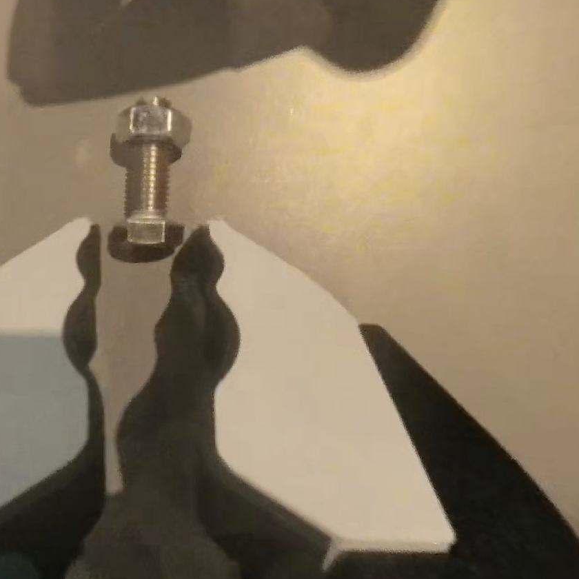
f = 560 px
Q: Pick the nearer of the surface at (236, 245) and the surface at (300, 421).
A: surface at (300, 421)
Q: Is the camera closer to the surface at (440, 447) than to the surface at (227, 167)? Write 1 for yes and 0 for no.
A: 1
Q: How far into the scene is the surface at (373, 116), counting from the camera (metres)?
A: 0.155
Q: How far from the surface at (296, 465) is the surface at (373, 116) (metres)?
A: 0.107
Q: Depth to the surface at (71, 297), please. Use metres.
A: 0.093
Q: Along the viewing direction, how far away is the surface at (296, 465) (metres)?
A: 0.075
